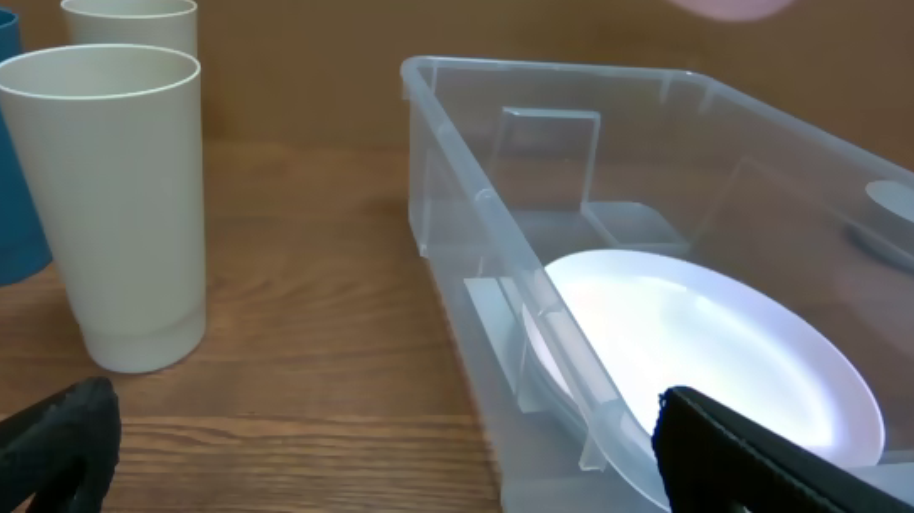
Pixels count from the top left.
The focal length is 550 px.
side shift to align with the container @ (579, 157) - Right by 0.169 m.
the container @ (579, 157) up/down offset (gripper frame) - Down by 0.102 m.
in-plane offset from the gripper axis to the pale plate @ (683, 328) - Right by 0.188 m and down by 0.150 m.
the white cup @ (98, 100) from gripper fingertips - 0.191 m.
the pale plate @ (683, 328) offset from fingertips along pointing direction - 0.211 m.
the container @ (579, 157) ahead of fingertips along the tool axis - 0.394 m.
